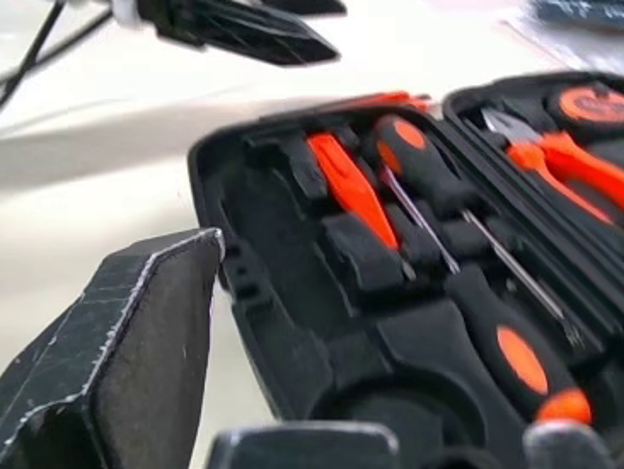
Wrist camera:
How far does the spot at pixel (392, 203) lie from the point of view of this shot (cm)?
33.8 centimeters
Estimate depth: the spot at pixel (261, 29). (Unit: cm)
37.2 centimeters
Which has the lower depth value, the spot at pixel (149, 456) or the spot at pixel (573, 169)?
the spot at pixel (149, 456)
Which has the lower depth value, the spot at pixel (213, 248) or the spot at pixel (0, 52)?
the spot at pixel (213, 248)
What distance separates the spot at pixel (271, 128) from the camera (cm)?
38.2 centimeters
